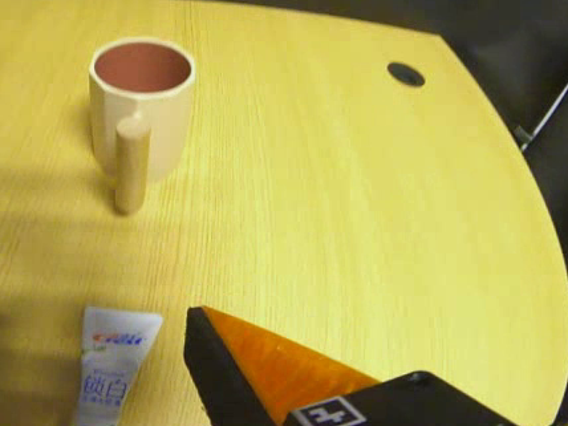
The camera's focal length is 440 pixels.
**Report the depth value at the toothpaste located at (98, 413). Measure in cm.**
about 22.4 cm

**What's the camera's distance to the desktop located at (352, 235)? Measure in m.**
about 0.371 m

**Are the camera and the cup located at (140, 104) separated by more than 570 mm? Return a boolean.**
false

